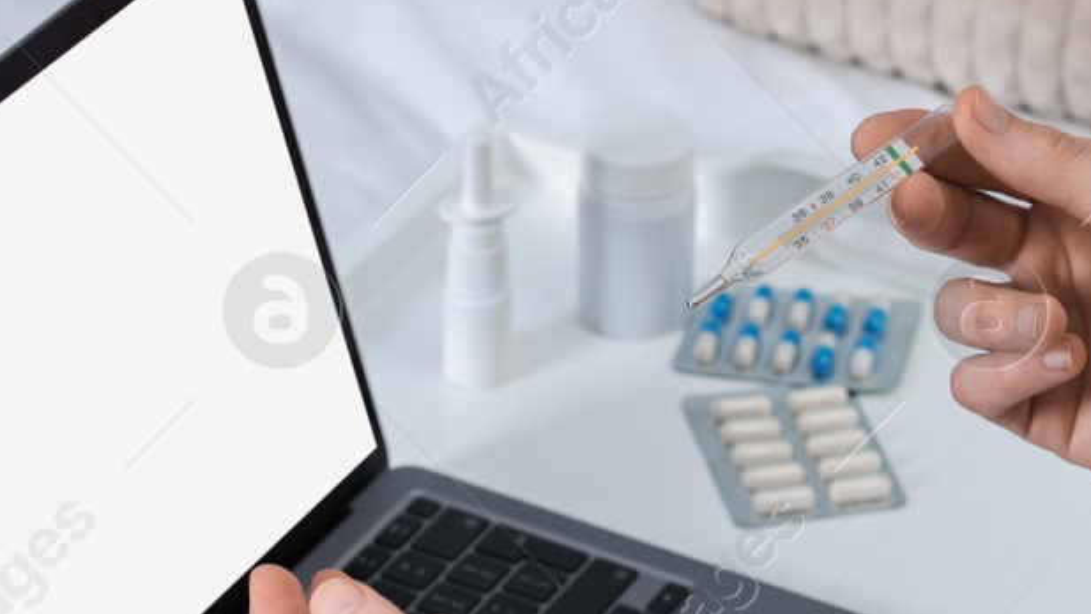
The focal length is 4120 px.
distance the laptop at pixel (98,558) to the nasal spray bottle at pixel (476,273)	22 cm.
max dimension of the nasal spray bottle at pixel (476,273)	9 cm.
